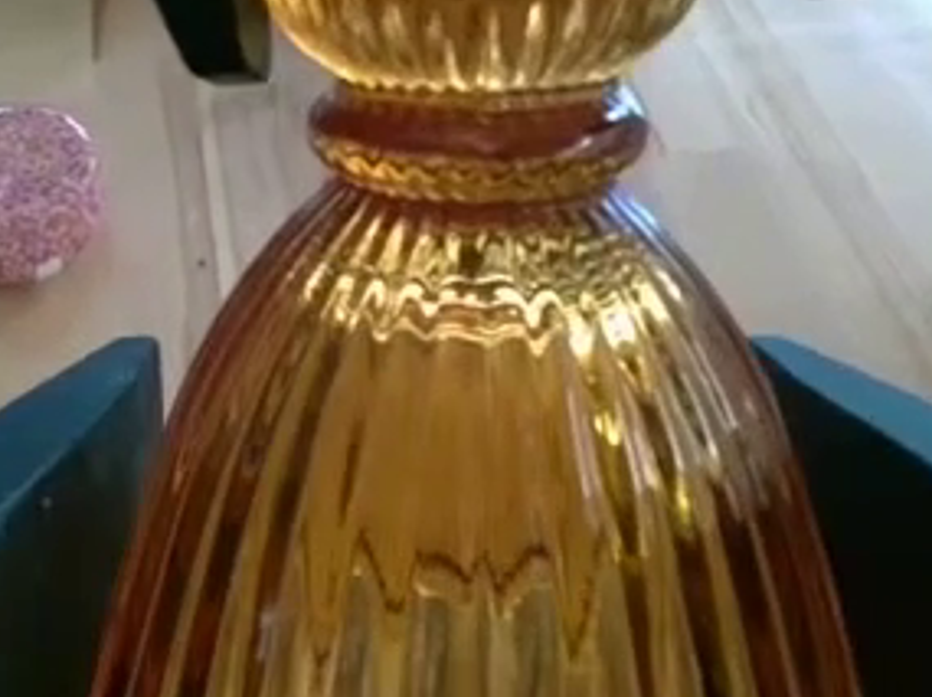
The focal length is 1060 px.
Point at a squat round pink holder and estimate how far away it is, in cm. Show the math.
Location: (8, 165)
Edges: (6, 109), (6, 283)
Size in the image = 283 - 109 = 174 px
True size ≈ 6.2 cm
Distance from the camera = focal length * true size / size in the image = 1060 * 6.2 / 174 = 37.8 cm
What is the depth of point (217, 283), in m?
0.386
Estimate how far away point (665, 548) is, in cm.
6.9
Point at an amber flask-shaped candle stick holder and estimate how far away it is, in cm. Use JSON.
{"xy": [472, 577], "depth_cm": 6.8}
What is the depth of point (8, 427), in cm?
8.3
